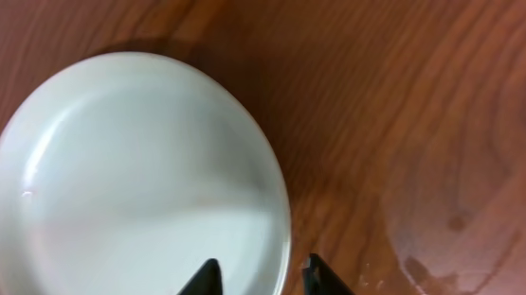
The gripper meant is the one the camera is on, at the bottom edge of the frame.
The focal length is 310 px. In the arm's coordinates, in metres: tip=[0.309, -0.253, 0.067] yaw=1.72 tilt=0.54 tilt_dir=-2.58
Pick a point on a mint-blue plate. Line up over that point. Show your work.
Mint-blue plate: pixel (126, 190)
Spot straight below the gripper: (284, 246)
Gap right in the picture ≈ -0.101 m
Gap up in the picture ≈ 0.027 m
Picture right, in the arm's axes = (cos(yaw), sin(yaw)) = (cos(1.72), sin(1.72)) = (-0.149, 0.989)
Picture up, in the arm's axes = (-sin(yaw), cos(yaw)) = (-0.989, -0.149)
Move = gap right * picture right + gap up * picture up = -0.101 * (-0.149, 0.989) + 0.027 * (-0.989, -0.149) = (-0.012, -0.104) m
New position = tip + move = (0.309, -0.253) + (-0.012, -0.104) = (0.297, -0.357) m
Length of the move = sqrt((-0.012)^2 + (-0.104)^2) = 0.105 m
Already lined up (within 0.02 m)? 0.105 >= 0.02, so no
